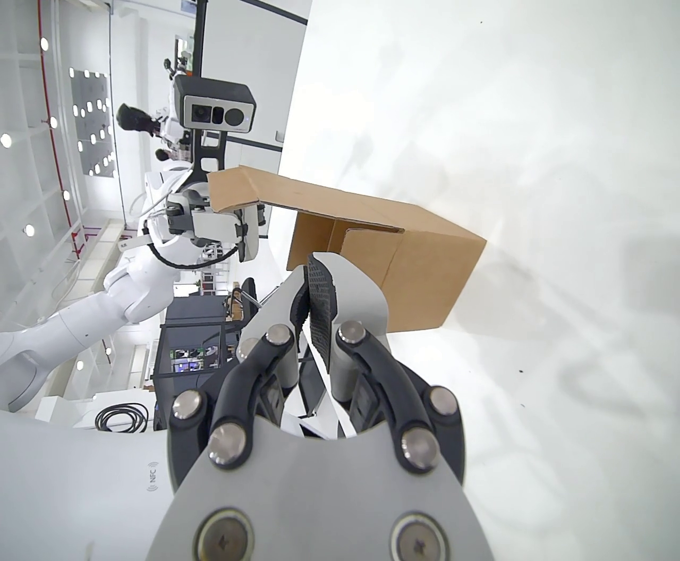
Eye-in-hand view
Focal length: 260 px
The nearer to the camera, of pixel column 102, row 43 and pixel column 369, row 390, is pixel column 369, row 390.
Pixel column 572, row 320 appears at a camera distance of thirteen centimetres.
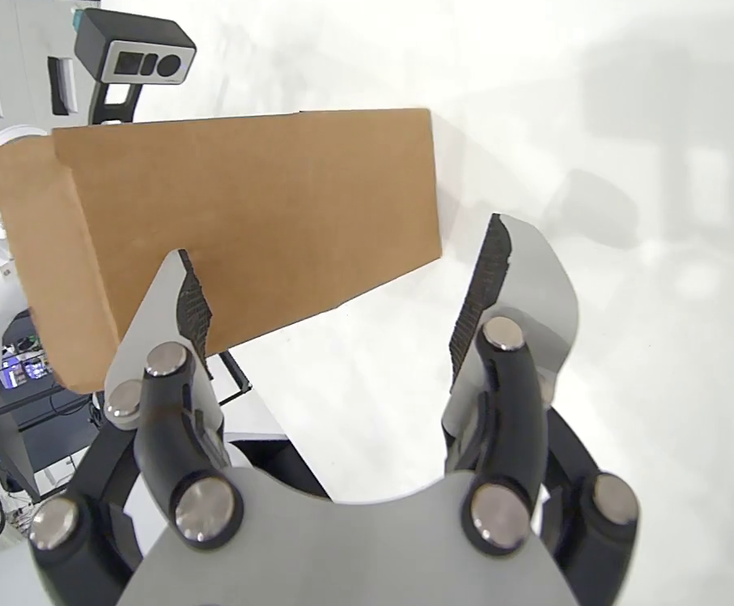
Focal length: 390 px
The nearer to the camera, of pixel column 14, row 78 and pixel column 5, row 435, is pixel column 14, row 78.
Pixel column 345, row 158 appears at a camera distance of sixteen centimetres.
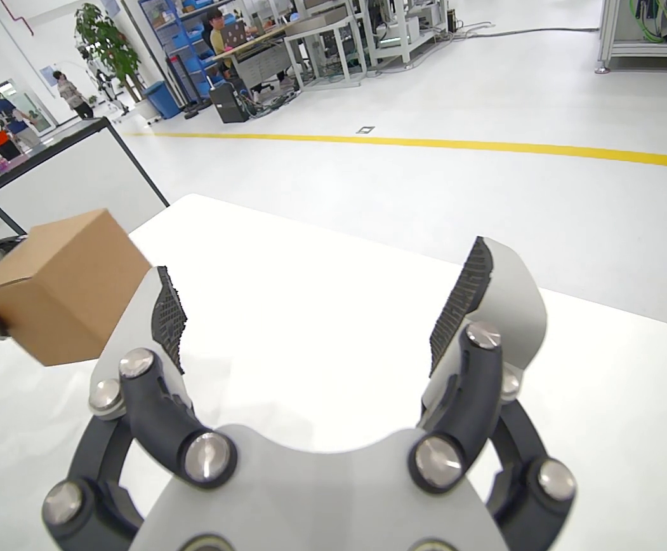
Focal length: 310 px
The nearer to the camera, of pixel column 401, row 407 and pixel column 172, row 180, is pixel column 401, row 407.
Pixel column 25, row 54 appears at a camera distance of four hundred twenty-nine centimetres.
